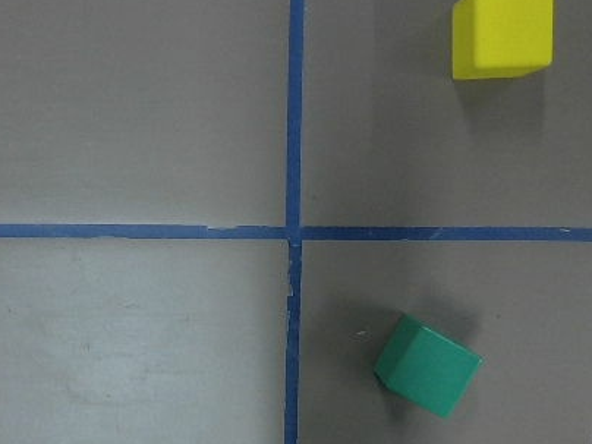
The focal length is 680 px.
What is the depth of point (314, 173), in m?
0.48
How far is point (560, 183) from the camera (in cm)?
48.9
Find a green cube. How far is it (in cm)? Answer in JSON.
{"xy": [428, 365], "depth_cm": 45.5}
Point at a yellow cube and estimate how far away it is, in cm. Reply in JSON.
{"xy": [503, 30], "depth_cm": 42.1}
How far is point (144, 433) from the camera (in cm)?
51.7
